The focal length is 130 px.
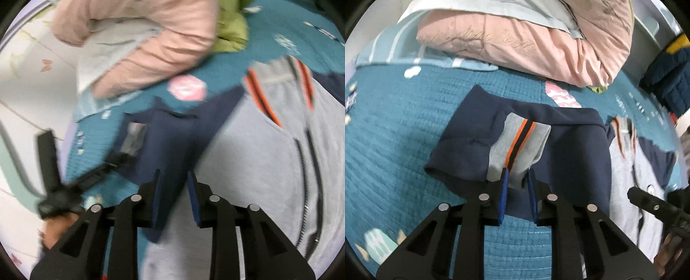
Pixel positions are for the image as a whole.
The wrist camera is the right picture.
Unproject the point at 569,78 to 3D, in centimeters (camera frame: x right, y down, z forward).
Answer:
(9.8, -11.2, 21.8)

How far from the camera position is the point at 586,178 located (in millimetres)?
119

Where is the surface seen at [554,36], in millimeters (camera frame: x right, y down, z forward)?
(63, -175, 170)

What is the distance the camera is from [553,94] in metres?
0.234

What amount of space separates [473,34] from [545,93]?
0.169m

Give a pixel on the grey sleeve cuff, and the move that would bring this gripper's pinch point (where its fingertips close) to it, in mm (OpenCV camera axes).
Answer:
[521,148], offset (5, -24, 22)

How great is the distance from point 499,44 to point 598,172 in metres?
0.231

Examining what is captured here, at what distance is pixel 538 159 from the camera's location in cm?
15.3

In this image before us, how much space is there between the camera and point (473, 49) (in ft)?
0.616

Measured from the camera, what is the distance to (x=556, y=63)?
0.194m

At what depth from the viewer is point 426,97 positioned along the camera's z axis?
6.55 inches

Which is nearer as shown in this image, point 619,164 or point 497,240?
point 497,240

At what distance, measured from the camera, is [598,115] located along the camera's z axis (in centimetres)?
14.3

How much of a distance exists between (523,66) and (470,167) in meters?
0.187

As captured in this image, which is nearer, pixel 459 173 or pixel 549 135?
pixel 459 173

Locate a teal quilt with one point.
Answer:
(399, 140)

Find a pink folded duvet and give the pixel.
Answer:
(517, 43)

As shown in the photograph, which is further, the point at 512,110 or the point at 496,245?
the point at 512,110

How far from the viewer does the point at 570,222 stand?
5.4 cm

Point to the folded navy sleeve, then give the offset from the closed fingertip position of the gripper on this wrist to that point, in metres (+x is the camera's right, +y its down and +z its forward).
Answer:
[465,146], offset (-0.053, -0.026, 0.000)

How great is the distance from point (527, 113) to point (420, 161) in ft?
0.503
